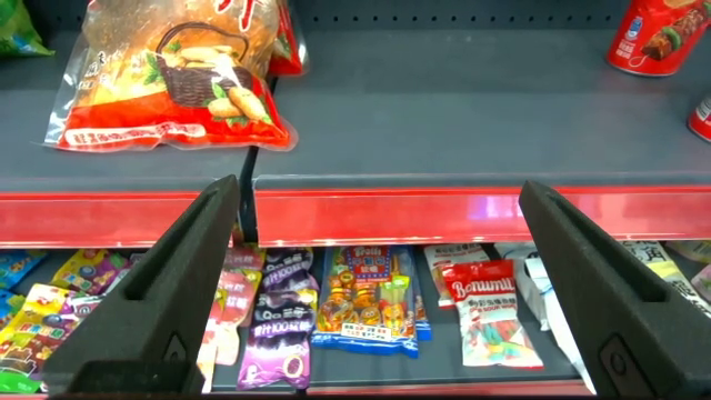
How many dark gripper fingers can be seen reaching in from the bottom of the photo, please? There are two dark gripper fingers.
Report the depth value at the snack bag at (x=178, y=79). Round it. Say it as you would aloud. Twenty-three centimetres.
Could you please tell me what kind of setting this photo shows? It shows store-style shelves stocked with packaged snacks and sweets.
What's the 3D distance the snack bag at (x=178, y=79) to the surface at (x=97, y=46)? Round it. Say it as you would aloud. Seven centimetres.
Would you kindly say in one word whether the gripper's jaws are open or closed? Open
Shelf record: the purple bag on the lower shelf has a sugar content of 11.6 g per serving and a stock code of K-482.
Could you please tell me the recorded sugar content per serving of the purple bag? 11.6 g per serving
